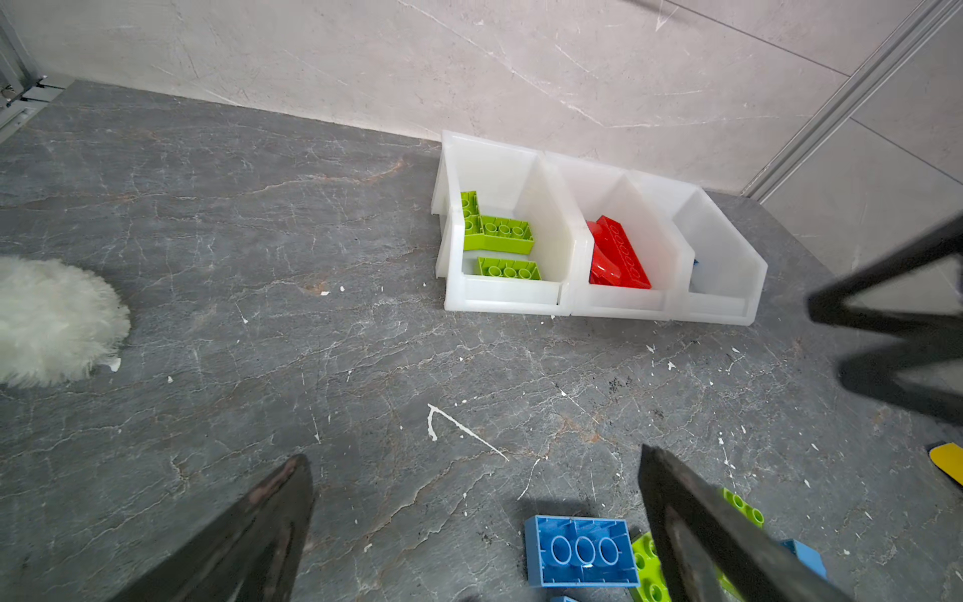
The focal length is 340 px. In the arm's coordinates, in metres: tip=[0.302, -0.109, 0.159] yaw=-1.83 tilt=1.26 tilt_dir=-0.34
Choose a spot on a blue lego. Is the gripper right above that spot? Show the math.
Blue lego: pixel (577, 550)
Going straight down, the gripper lands at: (413, 565)
Gap right in the picture: about 0.094 m
Gap up in the picture: about 0.006 m
Picture right, in the arm's axes = (cos(yaw), sin(yaw)) = (cos(-1.83), sin(-1.83)) = (-0.256, -0.967)
Picture up, in the arm's axes = (-sin(yaw), cos(yaw)) = (0.967, -0.256)
Move = gap right * picture right + gap up * picture up = 0.094 * (-0.256, -0.967) + 0.006 * (0.967, -0.256) = (-0.018, -0.092) m
Target = tip + move = (0.302, -0.109) + (-0.018, -0.092) = (0.284, -0.201) m
Length of the move = sqrt((-0.018)^2 + (-0.092)^2) = 0.094 m
Lined up (within 0.02 m)? 0.094 >= 0.02, so no
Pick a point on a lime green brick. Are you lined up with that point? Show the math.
Lime green brick: pixel (506, 268)
Going straight down, the gripper lands at: (413, 565)
Gap right in the picture: about 0.056 m
Gap up in the picture: about 0.207 m
Picture right, in the arm's axes = (cos(yaw), sin(yaw)) = (cos(-1.83), sin(-1.83)) = (-0.256, -0.967)
Picture up, in the arm's axes = (-sin(yaw), cos(yaw)) = (0.967, -0.256)
Move = gap right * picture right + gap up * picture up = 0.056 * (-0.256, -0.967) + 0.207 * (0.967, -0.256) = (0.186, -0.107) m
Target = tip + move = (0.302, -0.109) + (0.186, -0.107) = (0.488, -0.216) m
Length of the move = sqrt(0.186^2 + (-0.107)^2) = 0.215 m
Lined up (within 0.02 m)? 0.215 >= 0.02, so no
